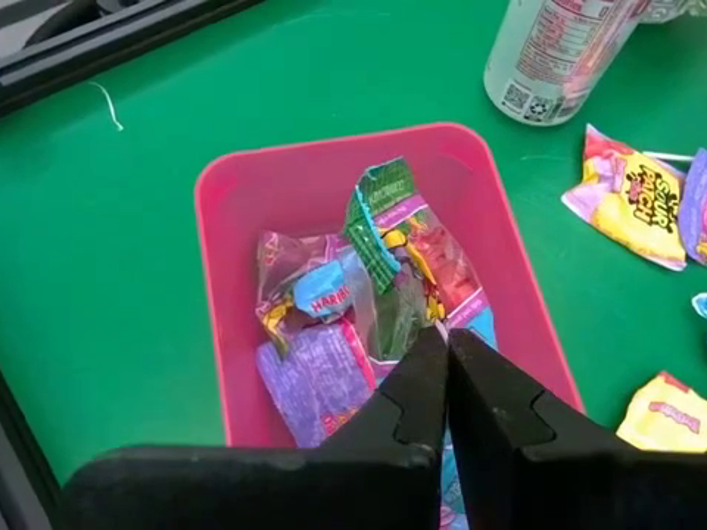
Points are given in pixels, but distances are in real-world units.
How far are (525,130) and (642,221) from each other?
0.09 meters

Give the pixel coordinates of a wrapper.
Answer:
(386, 273)

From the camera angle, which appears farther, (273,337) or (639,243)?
(639,243)

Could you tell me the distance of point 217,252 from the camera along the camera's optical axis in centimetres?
20.6

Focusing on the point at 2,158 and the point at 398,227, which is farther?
the point at 2,158

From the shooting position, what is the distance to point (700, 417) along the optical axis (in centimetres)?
22.6

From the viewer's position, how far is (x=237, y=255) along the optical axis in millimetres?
227

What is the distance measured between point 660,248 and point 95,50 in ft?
1.15

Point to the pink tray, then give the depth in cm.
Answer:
(240, 206), 21.8 cm

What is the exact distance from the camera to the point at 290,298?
0.23m

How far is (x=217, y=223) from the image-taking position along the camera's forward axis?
21.0 centimetres

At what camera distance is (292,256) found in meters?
0.24

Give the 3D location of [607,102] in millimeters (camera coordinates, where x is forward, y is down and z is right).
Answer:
(310, -110, 171)

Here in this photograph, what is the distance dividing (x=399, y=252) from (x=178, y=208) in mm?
181

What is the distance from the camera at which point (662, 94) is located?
1.030 ft

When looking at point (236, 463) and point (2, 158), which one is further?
point (2, 158)

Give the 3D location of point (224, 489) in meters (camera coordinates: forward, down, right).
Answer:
(0.036, 0.017, -0.010)

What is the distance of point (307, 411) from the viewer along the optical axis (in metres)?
0.21

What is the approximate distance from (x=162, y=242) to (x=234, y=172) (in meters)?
0.08
